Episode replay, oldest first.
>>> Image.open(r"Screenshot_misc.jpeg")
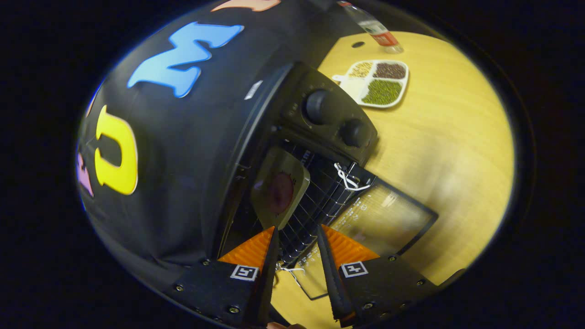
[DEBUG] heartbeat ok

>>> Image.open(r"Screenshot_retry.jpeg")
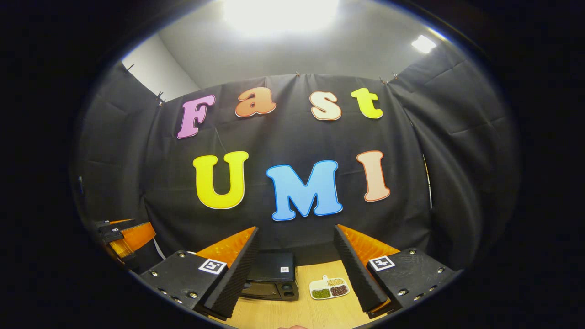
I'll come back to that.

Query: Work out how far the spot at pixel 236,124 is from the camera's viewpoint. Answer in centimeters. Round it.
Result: 71
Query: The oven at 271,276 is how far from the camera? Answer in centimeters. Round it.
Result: 37
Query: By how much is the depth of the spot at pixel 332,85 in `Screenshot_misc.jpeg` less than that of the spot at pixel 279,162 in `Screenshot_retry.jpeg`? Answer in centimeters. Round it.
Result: 56
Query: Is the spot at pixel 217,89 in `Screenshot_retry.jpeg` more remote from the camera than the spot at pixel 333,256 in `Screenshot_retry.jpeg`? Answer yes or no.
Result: yes
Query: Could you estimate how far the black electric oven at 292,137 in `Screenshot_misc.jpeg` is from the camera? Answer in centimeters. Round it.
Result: 13
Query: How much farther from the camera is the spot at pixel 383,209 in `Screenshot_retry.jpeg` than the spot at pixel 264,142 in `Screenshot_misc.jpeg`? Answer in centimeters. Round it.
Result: 53
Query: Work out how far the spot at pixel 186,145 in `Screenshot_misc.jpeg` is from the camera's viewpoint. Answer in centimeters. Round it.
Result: 32
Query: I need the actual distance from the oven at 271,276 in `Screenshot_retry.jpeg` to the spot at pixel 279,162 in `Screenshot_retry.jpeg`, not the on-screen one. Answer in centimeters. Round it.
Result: 56
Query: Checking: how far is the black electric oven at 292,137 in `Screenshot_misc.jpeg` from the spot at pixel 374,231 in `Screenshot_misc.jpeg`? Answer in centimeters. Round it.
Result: 18
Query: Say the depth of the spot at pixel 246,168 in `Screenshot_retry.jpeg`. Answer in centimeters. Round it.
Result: 67
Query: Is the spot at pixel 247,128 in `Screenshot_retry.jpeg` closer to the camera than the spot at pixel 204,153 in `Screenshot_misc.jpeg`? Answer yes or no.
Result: no
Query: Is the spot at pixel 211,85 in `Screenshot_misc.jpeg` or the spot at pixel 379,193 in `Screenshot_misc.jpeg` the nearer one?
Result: spot at pixel 379,193 in `Screenshot_misc.jpeg`
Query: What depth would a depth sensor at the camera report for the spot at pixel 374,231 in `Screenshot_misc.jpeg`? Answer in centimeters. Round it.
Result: 16
